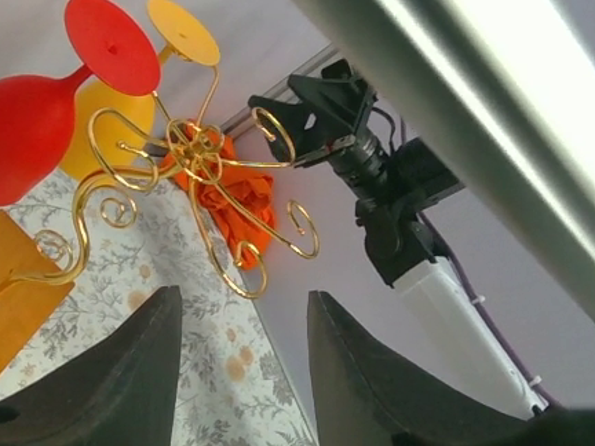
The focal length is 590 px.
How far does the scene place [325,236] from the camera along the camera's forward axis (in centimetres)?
99.5

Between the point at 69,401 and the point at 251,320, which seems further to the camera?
the point at 251,320

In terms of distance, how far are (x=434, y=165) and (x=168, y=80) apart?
395 millimetres

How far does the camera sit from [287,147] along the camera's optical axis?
617 millimetres

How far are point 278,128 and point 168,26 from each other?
17.1 centimetres

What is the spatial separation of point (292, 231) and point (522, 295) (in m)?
0.377

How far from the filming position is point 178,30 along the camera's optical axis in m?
0.476

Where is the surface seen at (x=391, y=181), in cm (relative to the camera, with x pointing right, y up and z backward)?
(9.8, 4.5, -63.8)

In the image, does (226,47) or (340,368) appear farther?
(226,47)

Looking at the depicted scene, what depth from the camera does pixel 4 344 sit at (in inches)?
22.10

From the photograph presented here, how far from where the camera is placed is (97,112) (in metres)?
0.462

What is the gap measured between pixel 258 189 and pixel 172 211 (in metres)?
0.150

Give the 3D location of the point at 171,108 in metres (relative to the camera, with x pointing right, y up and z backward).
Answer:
(-0.195, 0.176, -0.897)

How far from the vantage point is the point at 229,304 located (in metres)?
0.922

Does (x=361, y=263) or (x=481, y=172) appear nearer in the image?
(x=481, y=172)

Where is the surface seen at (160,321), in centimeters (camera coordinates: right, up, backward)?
(-2.7, -1.9, -11.4)

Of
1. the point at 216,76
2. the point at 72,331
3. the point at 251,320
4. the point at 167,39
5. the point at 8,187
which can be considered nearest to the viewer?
the point at 8,187

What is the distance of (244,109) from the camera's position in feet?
3.366

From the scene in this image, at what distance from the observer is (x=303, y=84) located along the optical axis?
1.843 feet

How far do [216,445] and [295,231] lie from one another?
0.392 m

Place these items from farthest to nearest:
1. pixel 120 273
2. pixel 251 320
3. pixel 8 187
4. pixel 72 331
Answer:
1. pixel 251 320
2. pixel 120 273
3. pixel 72 331
4. pixel 8 187

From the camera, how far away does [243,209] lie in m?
0.967
